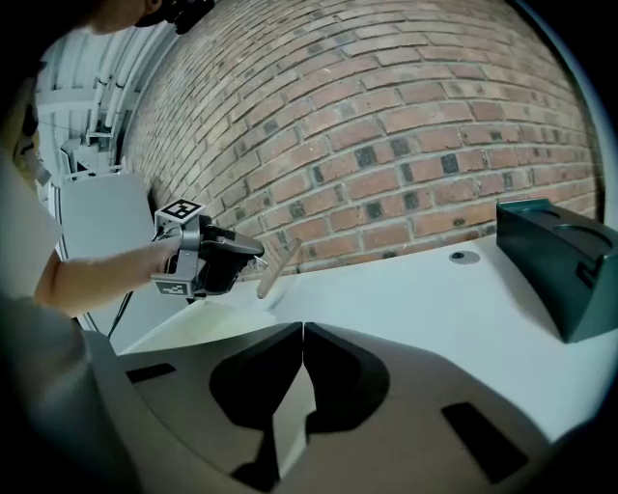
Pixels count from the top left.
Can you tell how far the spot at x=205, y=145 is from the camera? Approximately 390 mm
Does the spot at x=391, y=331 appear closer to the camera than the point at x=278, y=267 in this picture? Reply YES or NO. YES
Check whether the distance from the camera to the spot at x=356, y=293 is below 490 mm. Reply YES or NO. YES
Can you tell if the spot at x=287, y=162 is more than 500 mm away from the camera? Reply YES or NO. NO
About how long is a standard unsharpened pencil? About 19 centimeters
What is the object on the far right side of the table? A dark green holder with round recesses
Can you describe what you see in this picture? A person's arm with a hand-held gripper reaches over a white table beside a brick wall, with a dark green holder on the right and black gripper jaws in the foreground.
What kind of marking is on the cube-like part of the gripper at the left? It has black and white square marker patterns on it.
